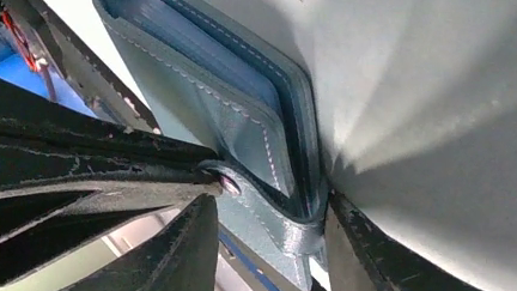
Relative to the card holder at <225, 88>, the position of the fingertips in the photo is lower.
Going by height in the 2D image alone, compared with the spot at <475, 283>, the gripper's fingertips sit higher.
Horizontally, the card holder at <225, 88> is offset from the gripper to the left.
